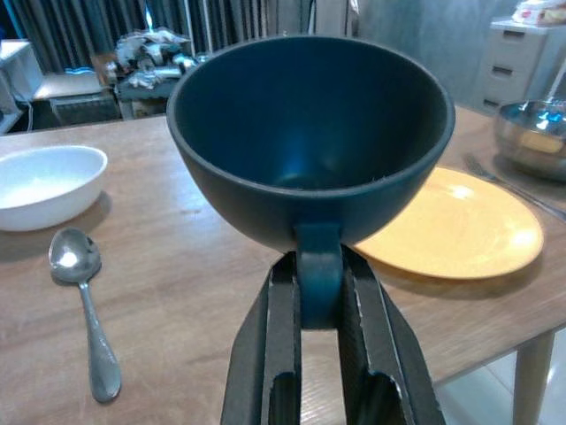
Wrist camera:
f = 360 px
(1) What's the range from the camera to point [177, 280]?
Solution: 305 mm.
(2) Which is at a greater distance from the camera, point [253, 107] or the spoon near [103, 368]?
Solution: The spoon near [103, 368].
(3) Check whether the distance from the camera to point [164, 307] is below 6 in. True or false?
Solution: False.
